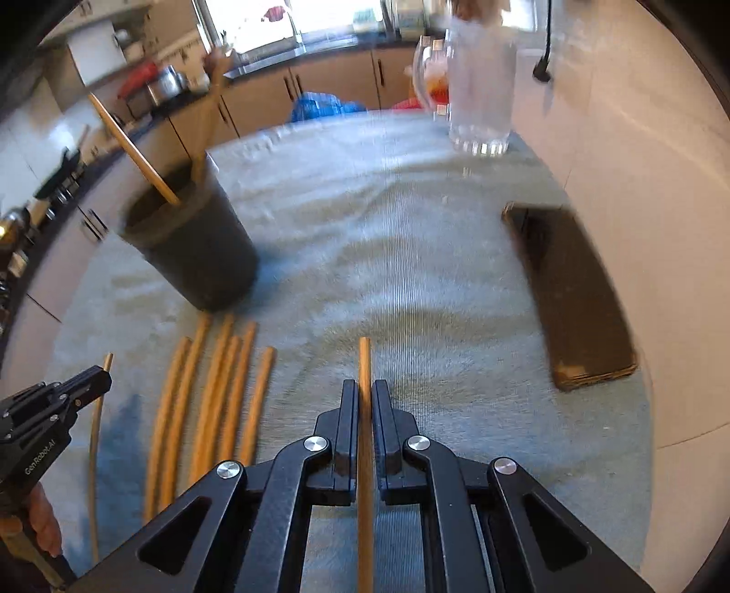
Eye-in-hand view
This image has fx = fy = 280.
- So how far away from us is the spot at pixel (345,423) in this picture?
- The depth is 9 cm.
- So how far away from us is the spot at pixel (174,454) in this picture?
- The depth is 15 cm.
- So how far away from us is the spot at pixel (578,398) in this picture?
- The depth is 13 cm.
